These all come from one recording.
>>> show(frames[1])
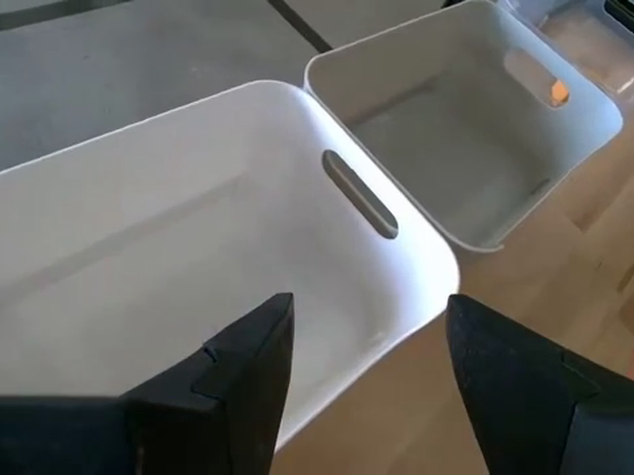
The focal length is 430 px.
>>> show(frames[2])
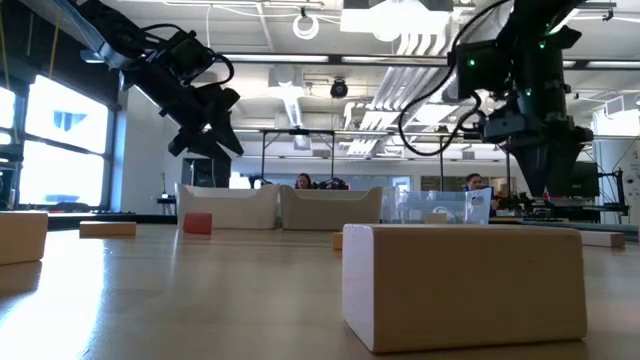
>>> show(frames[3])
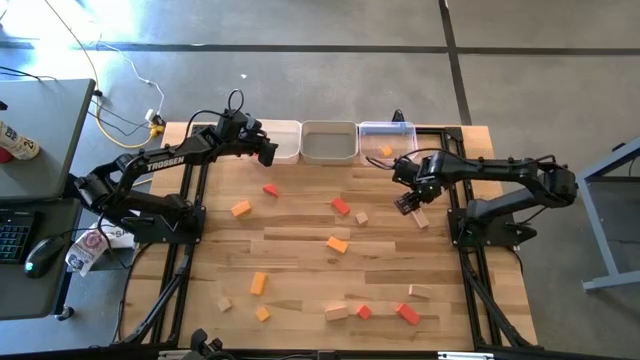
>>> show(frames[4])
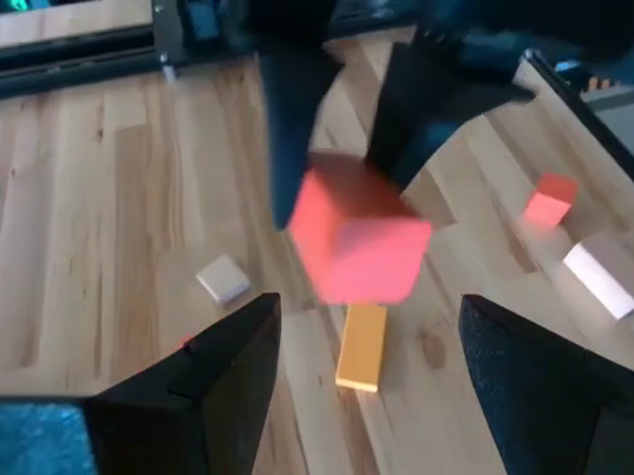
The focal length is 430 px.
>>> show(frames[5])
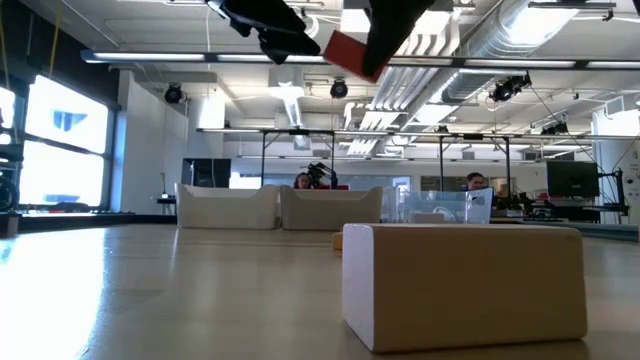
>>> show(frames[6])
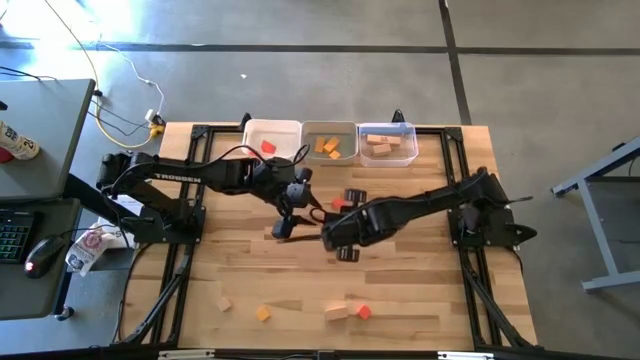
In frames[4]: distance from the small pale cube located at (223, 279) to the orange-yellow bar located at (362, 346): 12cm
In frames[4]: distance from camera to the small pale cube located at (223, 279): 34cm
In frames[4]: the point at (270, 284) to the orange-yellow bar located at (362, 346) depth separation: 5cm
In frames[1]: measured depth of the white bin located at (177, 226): 24cm
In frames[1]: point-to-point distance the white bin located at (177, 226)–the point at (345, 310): 11cm
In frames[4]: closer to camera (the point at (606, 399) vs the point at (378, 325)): the point at (606, 399)
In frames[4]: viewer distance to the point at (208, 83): 49cm
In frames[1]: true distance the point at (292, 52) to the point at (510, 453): 172cm
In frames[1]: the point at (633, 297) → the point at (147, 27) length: 165cm
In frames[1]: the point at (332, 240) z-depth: 25cm
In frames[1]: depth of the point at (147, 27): 151cm
